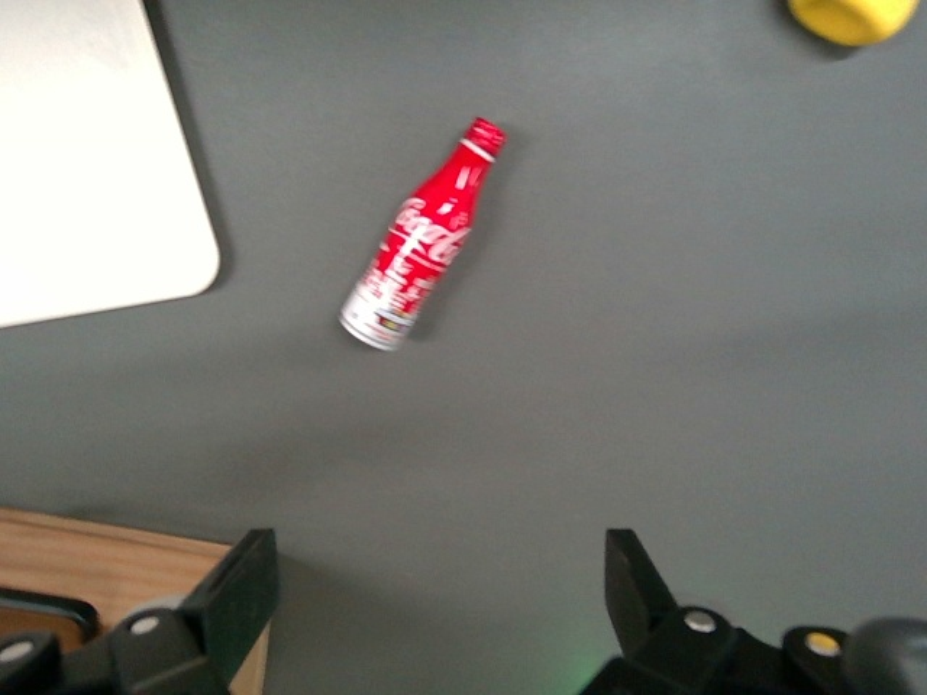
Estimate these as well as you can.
Taking its longest dimension, the bottle seen at (429, 230) measures about 18.5 centimeters.
The bottle seen at (429, 230) is approximately 5.2 centimeters in width.
The estimated depth of the bottle seen at (429, 230) from the camera is 40.5 centimeters.
